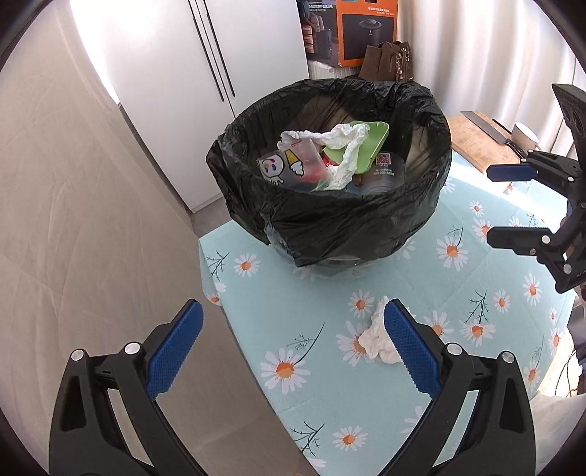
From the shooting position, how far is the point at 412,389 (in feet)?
0.680

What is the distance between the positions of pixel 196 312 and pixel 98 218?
47.1 cm

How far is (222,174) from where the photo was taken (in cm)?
21.8

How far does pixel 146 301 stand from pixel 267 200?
0.439 m

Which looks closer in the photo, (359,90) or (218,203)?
(359,90)

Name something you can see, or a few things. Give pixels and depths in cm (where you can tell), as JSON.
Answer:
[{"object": "green tray", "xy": [366, 146], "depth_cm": 27.1}, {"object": "white mug", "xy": [523, 133]}, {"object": "daisy tablecloth", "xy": [457, 286], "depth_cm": 26.5}, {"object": "black bag", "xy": [366, 216], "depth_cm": 14.6}, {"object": "clear bottle", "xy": [385, 171]}, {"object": "clear printed cup", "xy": [289, 164]}]

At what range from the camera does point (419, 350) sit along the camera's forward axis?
0.225 ft

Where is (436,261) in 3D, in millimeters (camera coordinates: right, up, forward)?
(218, -36, 291)

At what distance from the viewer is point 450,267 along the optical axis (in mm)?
282

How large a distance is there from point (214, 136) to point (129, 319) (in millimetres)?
1067

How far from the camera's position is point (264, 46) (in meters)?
0.833

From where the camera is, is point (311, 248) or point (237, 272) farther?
point (237, 272)

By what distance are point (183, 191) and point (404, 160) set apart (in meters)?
1.295

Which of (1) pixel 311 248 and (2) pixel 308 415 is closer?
(1) pixel 311 248

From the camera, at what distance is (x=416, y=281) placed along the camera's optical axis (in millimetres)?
283

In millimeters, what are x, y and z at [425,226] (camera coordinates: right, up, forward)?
(219, 19, 325)

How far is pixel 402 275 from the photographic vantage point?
0.292m

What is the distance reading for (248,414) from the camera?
517 millimetres
